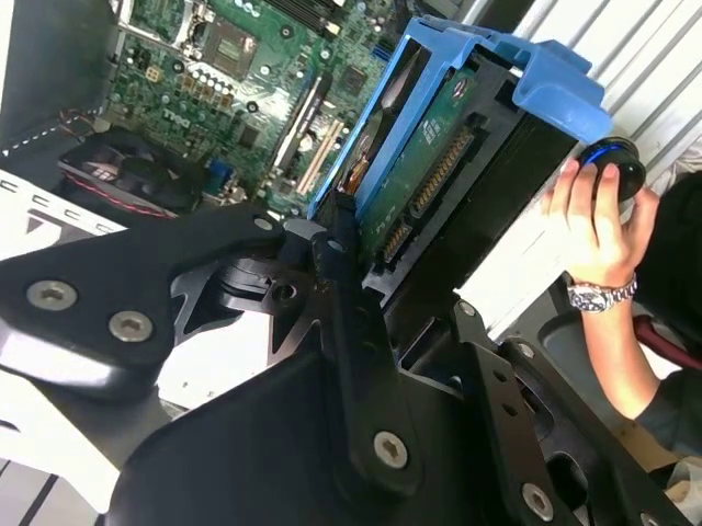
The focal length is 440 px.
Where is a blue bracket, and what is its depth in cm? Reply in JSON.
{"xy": [554, 90], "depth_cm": 9.4}
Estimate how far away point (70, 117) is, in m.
0.373
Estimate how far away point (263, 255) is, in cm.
11.2
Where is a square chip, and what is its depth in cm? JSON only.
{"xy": [230, 49], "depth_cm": 38.8}
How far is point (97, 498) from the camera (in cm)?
6.3
